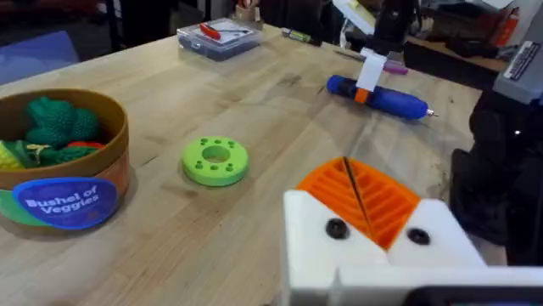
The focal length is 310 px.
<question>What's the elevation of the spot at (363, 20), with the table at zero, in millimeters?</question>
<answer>153</answer>
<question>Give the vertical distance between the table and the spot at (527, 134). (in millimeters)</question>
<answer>119</answer>
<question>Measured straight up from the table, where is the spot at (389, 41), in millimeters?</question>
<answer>137</answer>
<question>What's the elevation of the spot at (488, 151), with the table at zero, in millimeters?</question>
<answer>81</answer>
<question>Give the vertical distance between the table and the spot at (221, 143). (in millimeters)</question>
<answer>20</answer>
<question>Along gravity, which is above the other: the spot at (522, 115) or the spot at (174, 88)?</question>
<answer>spot at (522, 115)</answer>
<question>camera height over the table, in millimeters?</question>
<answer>278</answer>
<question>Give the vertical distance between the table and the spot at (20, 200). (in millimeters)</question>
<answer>64</answer>
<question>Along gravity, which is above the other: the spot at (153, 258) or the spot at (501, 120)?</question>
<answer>spot at (501, 120)</answer>
